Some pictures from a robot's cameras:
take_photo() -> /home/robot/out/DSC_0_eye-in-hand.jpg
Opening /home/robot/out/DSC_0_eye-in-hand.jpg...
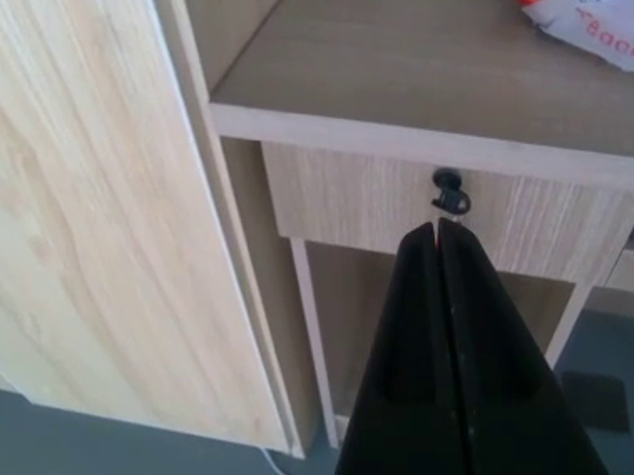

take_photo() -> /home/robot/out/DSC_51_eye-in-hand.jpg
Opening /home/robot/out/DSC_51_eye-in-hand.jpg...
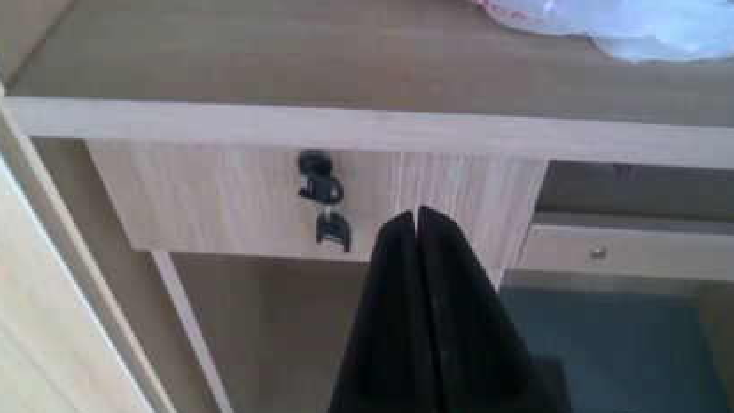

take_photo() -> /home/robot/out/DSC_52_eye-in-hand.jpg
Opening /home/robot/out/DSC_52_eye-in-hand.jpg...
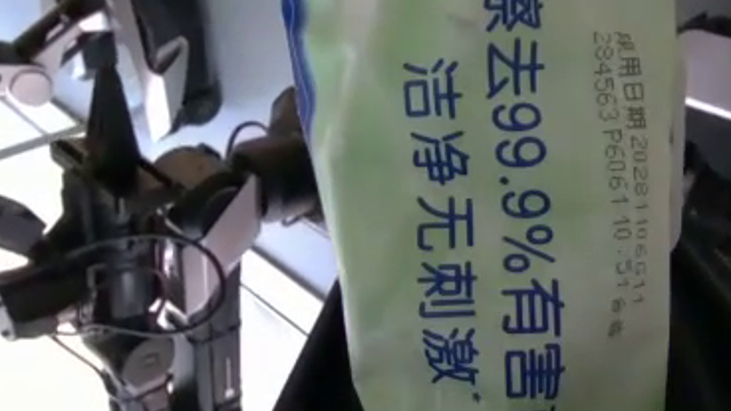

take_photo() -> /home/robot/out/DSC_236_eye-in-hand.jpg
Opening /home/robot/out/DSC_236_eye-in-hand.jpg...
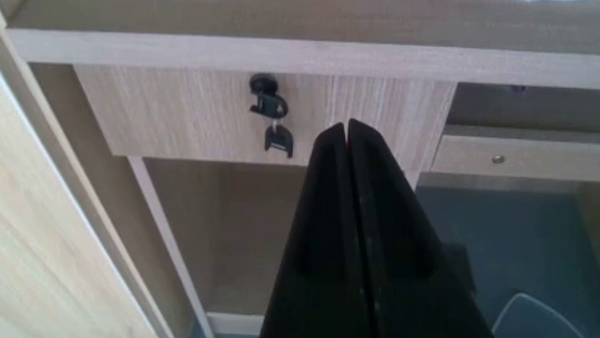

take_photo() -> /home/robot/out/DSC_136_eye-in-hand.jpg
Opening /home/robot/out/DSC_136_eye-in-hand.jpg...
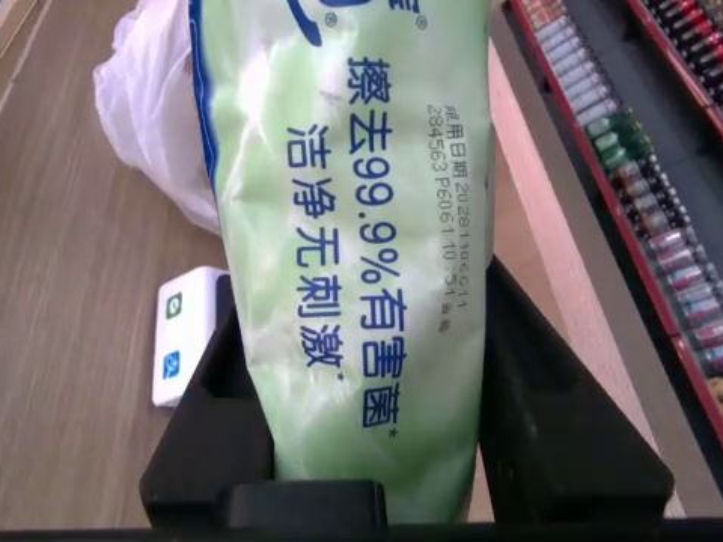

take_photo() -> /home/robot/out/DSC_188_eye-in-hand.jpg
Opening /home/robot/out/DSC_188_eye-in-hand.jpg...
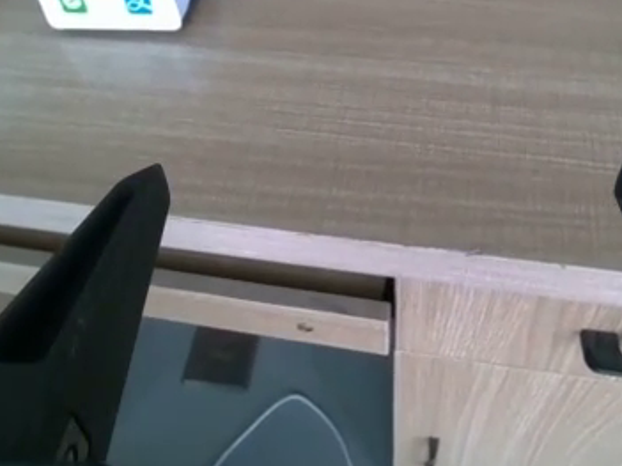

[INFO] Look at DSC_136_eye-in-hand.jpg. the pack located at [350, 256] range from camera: 7.2 centimeters.
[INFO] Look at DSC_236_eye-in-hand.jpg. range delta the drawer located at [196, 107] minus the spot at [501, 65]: 6.5 centimeters.
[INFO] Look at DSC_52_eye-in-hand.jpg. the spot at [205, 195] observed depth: 58.0 centimeters.
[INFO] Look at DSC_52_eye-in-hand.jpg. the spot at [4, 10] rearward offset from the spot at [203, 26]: 68.8 centimeters.
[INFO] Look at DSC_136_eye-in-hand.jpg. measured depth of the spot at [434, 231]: 7.5 centimeters.
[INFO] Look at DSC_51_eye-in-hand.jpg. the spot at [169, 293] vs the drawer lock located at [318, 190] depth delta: 19.6 centimeters.
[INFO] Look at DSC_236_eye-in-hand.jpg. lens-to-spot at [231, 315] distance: 91.5 centimeters.
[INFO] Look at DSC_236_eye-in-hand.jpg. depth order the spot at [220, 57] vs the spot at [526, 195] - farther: The spot at [526, 195].
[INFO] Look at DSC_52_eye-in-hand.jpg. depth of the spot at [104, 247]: 53.8 centimeters.
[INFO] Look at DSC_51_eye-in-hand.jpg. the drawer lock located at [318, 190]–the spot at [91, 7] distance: 20.3 centimeters.
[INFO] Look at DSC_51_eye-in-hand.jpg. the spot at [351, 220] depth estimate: 40.6 centimeters.
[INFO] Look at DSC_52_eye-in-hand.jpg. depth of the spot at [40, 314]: 52.6 centimeters.
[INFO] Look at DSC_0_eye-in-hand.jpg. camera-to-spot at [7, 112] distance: 44.5 centimeters.
